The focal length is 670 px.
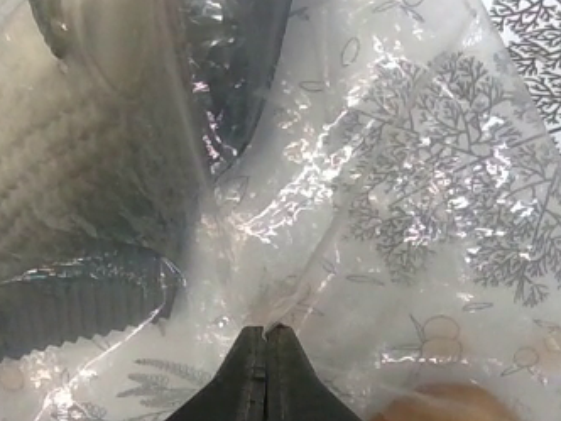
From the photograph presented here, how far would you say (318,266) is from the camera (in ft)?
0.59

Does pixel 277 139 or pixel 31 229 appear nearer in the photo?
pixel 31 229

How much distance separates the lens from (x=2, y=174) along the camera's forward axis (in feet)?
0.43

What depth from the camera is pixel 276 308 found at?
0.18m

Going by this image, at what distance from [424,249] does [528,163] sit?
33mm

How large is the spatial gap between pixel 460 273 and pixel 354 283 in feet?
0.09

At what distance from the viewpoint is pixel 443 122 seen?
169 mm

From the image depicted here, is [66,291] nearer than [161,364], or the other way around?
[66,291]

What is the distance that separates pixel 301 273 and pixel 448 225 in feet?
0.13

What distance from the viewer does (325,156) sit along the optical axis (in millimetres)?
175

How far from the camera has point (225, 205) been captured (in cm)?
17.5

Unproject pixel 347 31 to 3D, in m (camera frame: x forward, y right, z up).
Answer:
(0.168, 0.016, 0.044)

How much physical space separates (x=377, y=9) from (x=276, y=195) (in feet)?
0.17

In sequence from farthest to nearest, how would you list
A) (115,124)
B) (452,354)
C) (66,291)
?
(452,354) > (66,291) > (115,124)

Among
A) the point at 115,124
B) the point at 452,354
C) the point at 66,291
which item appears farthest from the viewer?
the point at 452,354

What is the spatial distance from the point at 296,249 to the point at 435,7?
0.228 ft

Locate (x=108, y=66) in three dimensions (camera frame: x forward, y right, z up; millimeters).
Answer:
(125, -32, 26)

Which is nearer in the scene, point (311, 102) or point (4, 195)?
point (4, 195)

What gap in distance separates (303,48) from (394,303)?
0.07 meters

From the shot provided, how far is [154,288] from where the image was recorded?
6.86 inches

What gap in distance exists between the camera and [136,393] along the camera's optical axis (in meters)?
0.20

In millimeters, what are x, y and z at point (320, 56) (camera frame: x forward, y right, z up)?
(170, 10, 38)

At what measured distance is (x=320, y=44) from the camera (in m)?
0.17
